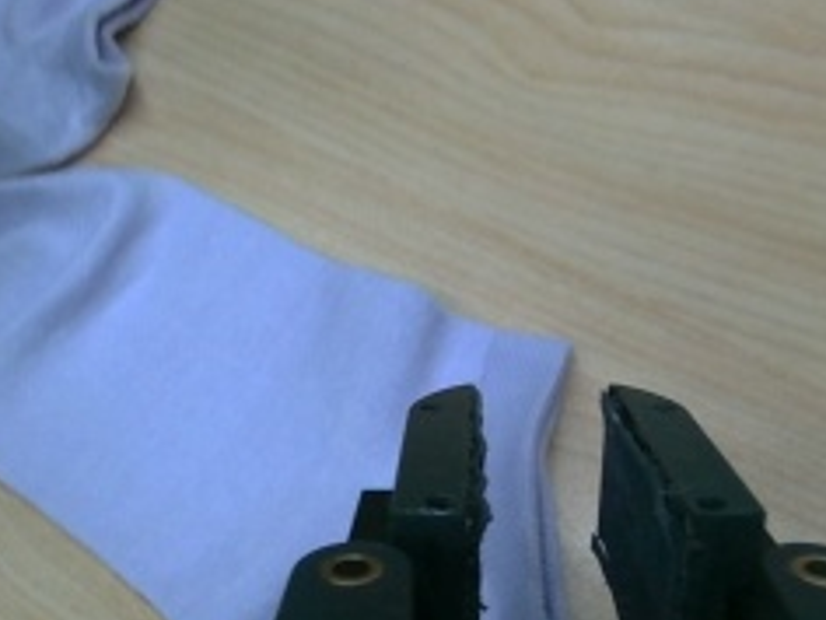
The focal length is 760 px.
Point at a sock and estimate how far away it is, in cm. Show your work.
Location: (173, 373)
Edge pixels: (167, 618), (319, 256)
Apparent size = √((319 − 167)² + (618 − 256)²) = 393 px
Actual size ≈ 8.4 cm
Distance from the camera = focal length × actual size / apparent size = 760 × 8.4 / 393 = 16.2 cm
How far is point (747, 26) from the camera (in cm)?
19.7
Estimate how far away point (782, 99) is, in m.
0.184
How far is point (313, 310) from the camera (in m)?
0.170
